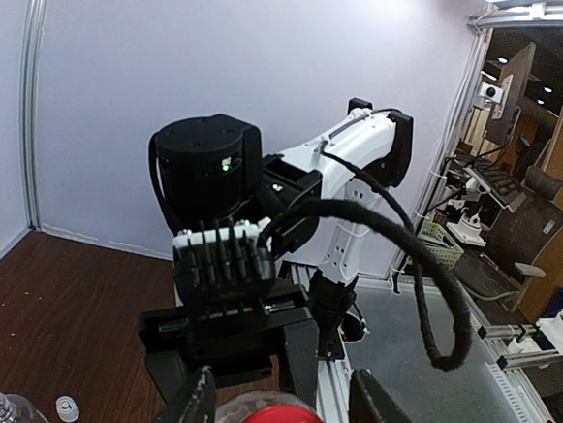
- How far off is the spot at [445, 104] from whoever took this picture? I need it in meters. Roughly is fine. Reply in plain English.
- Looks like 0.68m.
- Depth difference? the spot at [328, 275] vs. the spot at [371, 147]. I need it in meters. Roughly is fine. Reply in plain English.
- Something like 0.19m.
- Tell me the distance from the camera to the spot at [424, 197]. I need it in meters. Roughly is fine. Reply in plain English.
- Roughly 0.77m.
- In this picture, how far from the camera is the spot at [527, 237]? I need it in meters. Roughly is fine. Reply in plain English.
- I'd estimate 1.69m.
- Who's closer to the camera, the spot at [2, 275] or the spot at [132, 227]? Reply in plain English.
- the spot at [2, 275]
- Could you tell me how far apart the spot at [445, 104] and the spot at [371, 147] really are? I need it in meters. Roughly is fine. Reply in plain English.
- The distance is about 0.45m.
